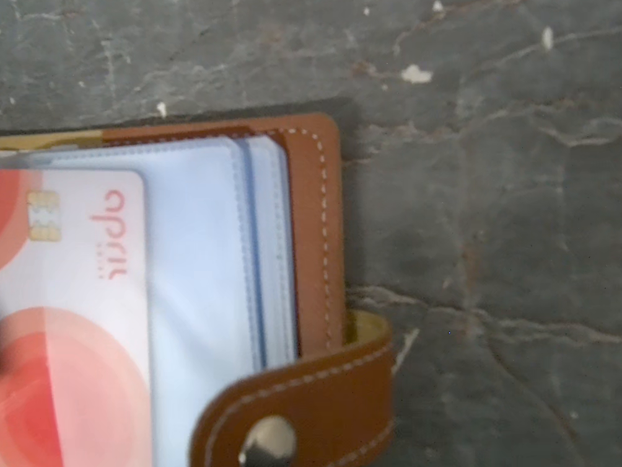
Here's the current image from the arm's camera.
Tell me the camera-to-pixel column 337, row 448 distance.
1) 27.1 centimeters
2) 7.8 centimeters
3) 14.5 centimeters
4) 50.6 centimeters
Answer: 2
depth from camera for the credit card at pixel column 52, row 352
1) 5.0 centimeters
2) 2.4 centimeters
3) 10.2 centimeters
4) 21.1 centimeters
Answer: 3
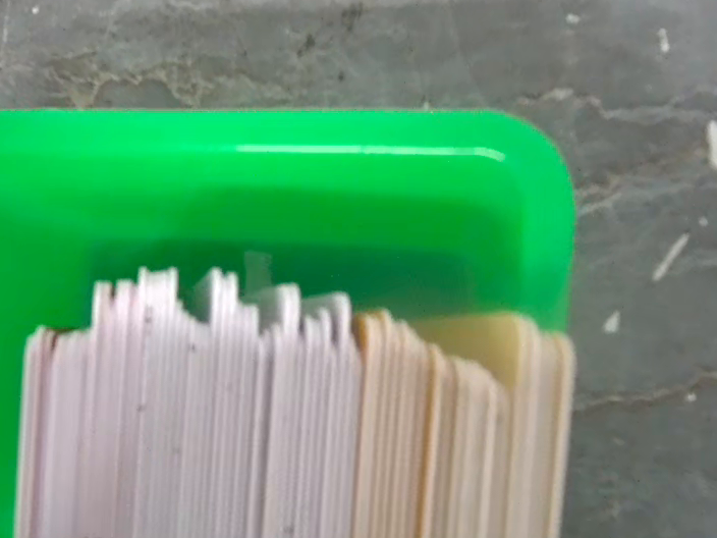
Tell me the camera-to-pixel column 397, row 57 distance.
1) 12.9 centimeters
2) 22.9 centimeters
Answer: 1
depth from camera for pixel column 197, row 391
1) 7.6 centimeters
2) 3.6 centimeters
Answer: 1
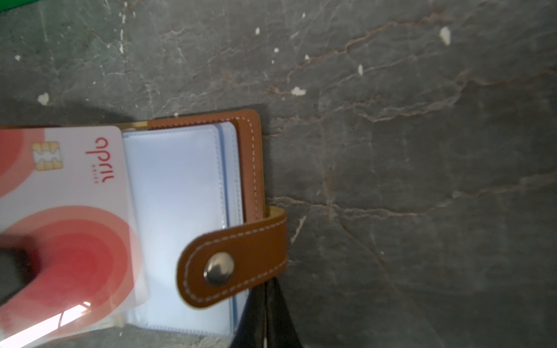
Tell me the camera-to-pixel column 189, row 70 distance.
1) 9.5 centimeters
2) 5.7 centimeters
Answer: 1
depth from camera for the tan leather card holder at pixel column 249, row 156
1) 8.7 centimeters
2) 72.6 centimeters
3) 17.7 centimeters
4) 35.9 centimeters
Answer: 1
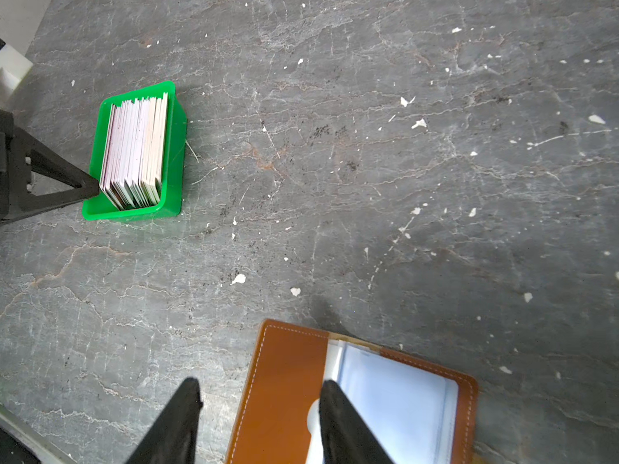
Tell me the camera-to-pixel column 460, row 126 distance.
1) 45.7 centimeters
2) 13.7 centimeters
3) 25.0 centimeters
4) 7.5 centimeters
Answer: 3
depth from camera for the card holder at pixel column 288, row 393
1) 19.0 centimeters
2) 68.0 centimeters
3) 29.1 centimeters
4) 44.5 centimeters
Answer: 1
